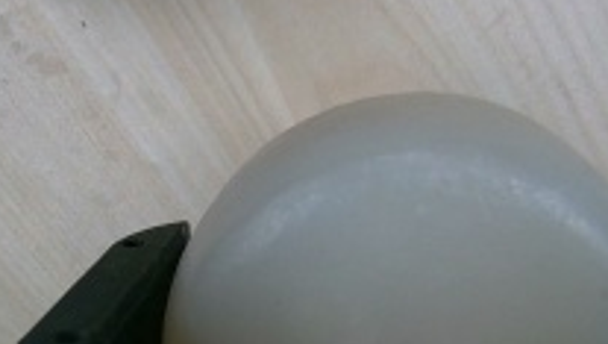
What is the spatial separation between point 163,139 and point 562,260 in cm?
13.2

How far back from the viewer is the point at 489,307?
2.76 inches

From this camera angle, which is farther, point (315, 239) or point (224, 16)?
point (224, 16)

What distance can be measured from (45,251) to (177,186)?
43mm

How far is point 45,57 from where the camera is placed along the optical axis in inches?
6.92

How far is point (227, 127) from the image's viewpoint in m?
0.181

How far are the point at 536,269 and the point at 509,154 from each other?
0.013 metres

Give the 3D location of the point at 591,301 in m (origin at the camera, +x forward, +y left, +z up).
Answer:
(0.070, -0.033, -0.015)

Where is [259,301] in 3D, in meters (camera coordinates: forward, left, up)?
(0.073, 0.005, -0.015)

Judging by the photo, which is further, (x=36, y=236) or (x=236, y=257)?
(x=36, y=236)

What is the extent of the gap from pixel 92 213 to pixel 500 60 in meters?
0.123

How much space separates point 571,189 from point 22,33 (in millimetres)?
151

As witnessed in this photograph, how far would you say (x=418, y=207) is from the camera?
69 millimetres

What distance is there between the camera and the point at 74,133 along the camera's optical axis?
180 millimetres

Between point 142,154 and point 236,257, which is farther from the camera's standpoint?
point 142,154

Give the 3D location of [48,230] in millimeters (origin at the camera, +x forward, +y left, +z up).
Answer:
(186, 72, -17)

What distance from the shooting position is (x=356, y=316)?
0.072 meters

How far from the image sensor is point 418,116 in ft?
0.246

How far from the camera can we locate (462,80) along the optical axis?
0.594 ft

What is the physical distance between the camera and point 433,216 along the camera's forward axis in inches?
2.71
